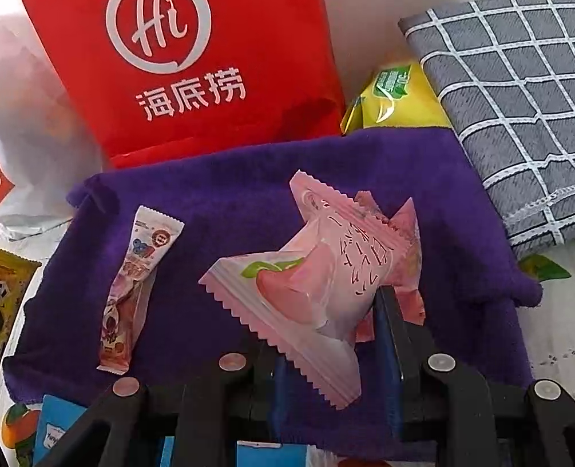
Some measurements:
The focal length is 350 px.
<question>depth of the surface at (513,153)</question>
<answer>Around 18.6 centimetres.</answer>
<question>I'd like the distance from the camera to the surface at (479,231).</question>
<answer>The camera is 17.6 centimetres from the surface at (479,231).</answer>
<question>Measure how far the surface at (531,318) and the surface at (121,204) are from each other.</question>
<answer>I get 34.4 centimetres.</answer>
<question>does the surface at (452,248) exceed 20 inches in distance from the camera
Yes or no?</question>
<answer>no</answer>
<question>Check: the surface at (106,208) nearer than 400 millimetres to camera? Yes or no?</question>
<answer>yes</answer>
